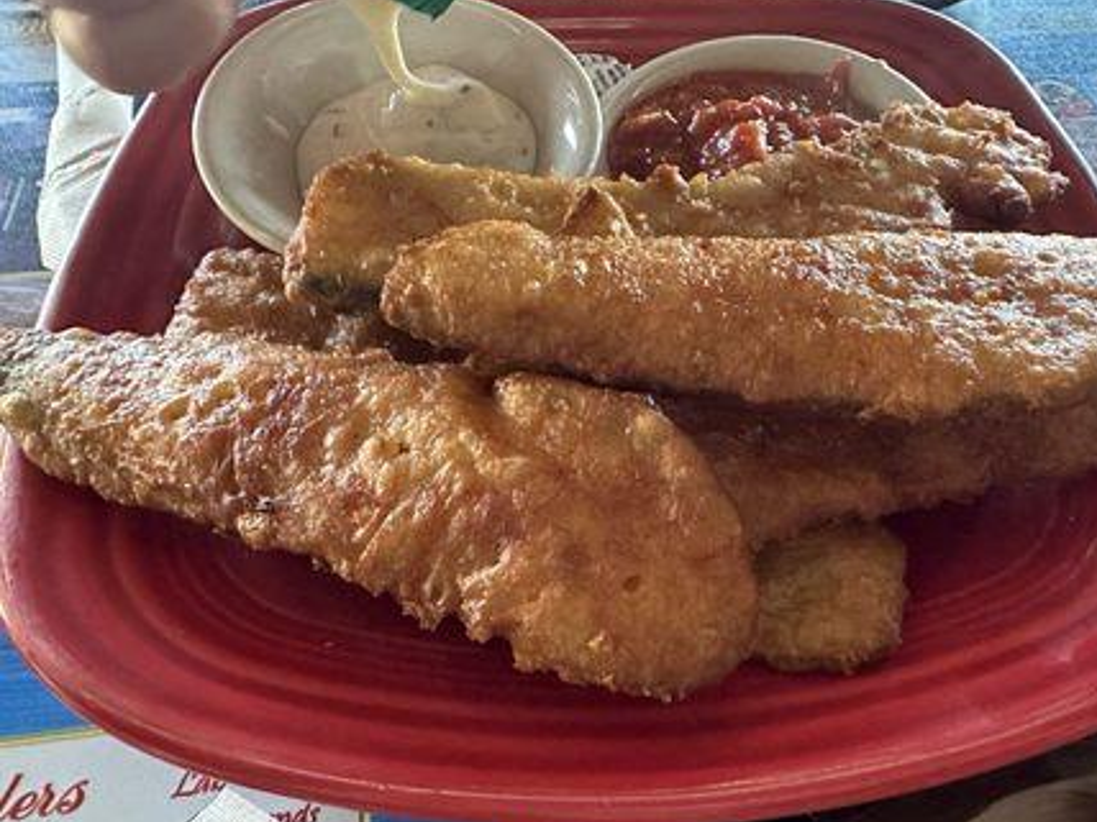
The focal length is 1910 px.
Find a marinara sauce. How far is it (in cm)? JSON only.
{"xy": [729, 121], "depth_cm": 42.8}
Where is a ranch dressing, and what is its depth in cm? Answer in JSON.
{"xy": [416, 111], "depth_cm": 41.8}
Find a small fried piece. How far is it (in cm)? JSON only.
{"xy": [790, 316], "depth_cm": 33.9}
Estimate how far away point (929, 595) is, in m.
0.36
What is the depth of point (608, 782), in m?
0.32
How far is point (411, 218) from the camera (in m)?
0.36
